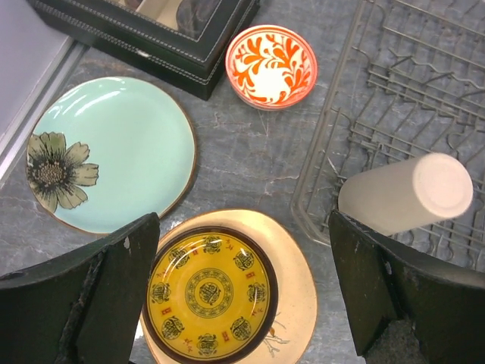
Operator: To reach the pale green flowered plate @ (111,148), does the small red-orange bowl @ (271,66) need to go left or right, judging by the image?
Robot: left
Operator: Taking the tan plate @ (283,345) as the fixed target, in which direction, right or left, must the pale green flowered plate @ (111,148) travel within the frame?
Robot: right
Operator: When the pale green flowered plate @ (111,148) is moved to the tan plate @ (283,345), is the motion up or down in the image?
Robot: down
